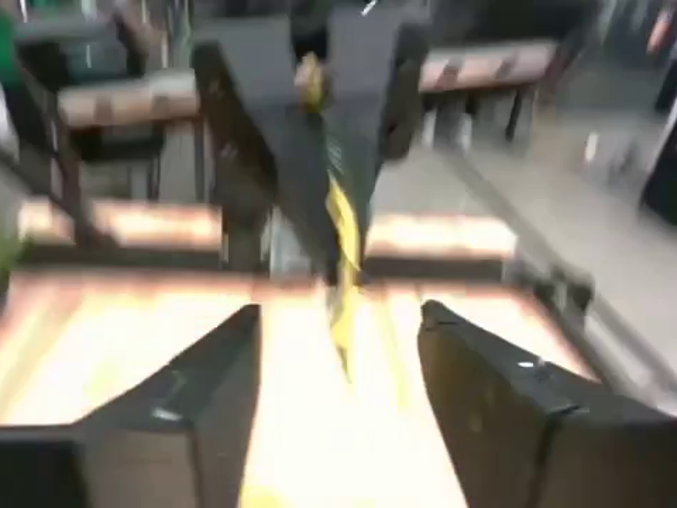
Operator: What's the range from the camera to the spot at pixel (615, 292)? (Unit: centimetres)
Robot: approx. 231.9 centimetres
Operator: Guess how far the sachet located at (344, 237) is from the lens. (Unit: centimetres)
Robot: approx. 11.0 centimetres
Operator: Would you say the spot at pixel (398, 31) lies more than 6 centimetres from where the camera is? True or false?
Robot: true
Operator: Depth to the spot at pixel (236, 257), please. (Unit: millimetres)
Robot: approx. 563 millimetres
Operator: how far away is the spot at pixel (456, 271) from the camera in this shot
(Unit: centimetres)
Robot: approx. 61.0 centimetres
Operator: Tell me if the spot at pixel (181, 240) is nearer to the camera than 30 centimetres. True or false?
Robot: false
